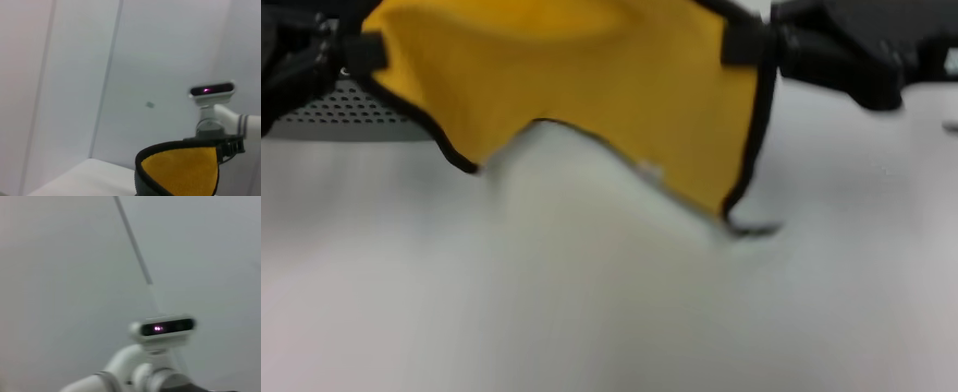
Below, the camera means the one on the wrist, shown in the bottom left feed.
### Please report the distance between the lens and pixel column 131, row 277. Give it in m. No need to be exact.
0.78 m.

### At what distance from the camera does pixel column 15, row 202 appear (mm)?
Its depth is about 790 mm.

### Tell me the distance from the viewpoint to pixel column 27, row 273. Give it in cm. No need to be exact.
The depth is 78 cm.

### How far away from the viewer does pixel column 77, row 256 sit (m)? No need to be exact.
0.78 m.

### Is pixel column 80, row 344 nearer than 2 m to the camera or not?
Yes

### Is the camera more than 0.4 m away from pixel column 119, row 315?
Yes

